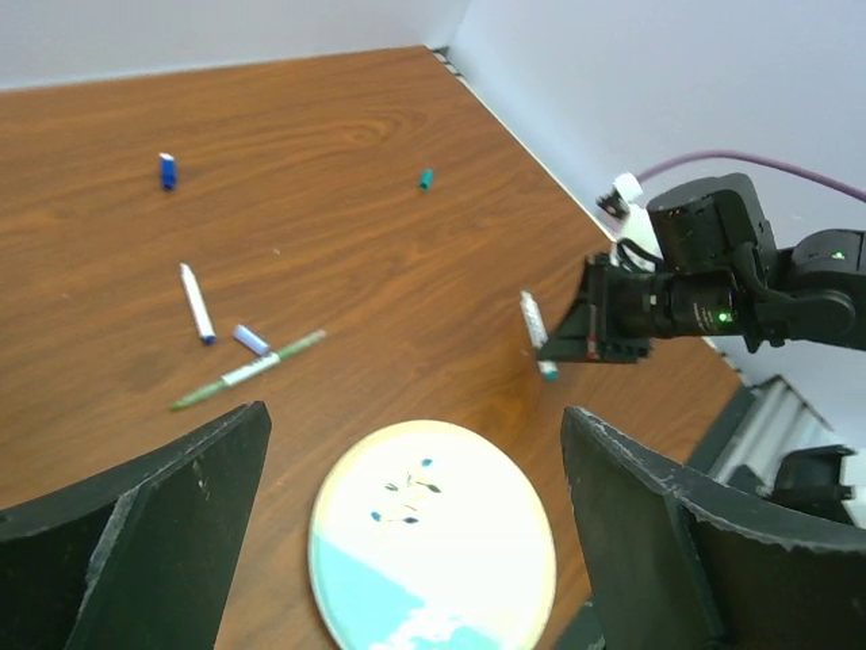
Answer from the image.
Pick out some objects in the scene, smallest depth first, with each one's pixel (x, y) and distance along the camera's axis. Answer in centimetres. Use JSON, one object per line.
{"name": "white round plate", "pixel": [424, 534], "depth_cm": 42.7}
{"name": "green marker", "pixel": [233, 378], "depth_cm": 43.4}
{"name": "blue marker cap", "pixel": [244, 335], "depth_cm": 45.6}
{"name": "blue marker cap", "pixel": [167, 161], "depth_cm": 51.1}

